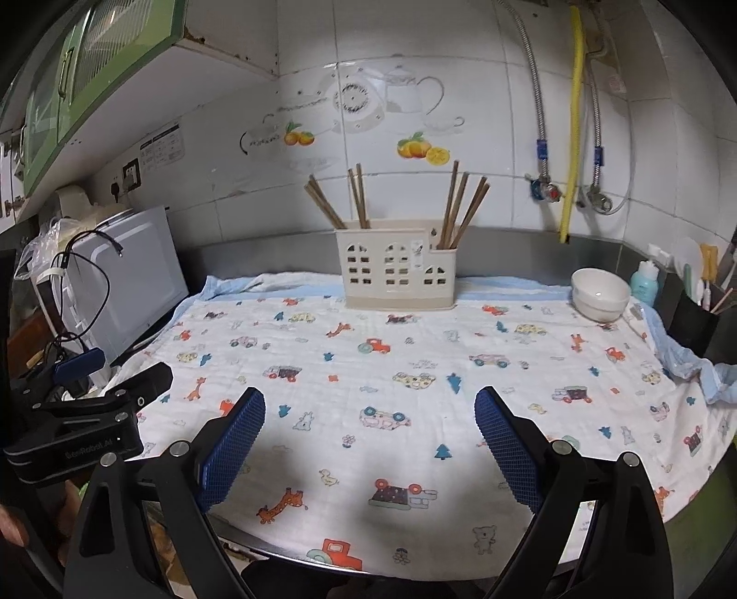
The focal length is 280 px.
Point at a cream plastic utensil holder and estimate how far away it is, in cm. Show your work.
Position in the image: (390, 263)
Opposite edges: (341, 264), (455, 264)
Apparent size = 455 − 341 = 114 px
Actual size ≈ 18.8 cm
Depth = focal length × actual size ÷ apparent size = 280 × 18.8 ÷ 114 = 46.2 cm
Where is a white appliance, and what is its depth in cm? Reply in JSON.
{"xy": [147, 281], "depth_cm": 47.9}
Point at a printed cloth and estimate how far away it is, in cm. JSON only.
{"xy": [369, 468], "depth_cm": 24.1}
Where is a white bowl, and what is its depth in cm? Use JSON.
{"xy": [599, 292], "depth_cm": 42.1}
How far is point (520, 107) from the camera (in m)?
0.385
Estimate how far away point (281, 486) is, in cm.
22.4
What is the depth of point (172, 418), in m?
0.292
